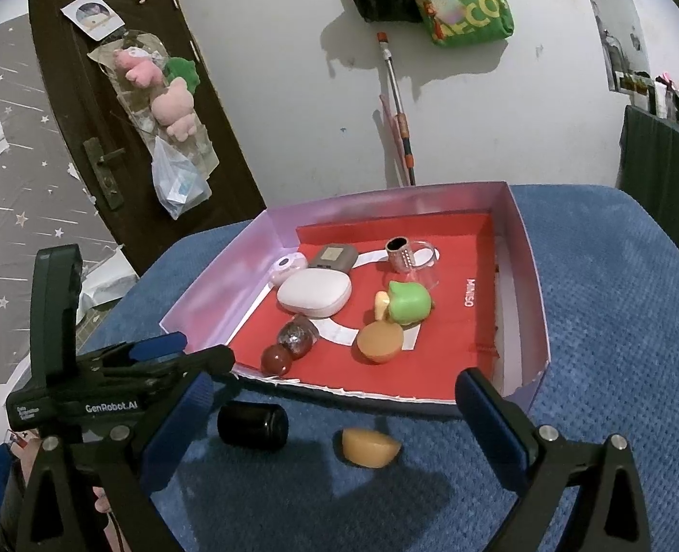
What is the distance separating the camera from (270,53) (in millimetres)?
977

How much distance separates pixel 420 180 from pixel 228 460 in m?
1.254

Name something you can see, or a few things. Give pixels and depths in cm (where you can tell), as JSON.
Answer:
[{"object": "black cylinder", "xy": [252, 426], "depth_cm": 18.0}, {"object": "door", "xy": [107, 111], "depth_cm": 63.7}, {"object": "green bag", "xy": [469, 1]}]

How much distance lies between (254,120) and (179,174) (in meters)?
0.539

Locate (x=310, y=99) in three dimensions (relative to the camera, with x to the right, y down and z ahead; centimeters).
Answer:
(-11.8, -76.0, 109.9)

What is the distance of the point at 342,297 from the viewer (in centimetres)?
28.4

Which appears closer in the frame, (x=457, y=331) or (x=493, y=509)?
(x=493, y=509)

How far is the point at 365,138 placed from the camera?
1163 mm

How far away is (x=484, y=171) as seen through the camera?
3.589ft

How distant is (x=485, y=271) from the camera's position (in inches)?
10.30

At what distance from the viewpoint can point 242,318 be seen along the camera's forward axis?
33.4cm

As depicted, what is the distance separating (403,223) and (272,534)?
32.9cm

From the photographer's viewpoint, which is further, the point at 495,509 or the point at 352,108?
the point at 352,108

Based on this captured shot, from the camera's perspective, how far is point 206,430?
0.719 feet

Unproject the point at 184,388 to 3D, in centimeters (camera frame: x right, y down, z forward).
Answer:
(-5.4, 3.8, 8.6)

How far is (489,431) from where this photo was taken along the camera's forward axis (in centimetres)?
7.6

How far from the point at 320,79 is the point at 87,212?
0.995 metres

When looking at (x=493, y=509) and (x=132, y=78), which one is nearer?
(x=493, y=509)
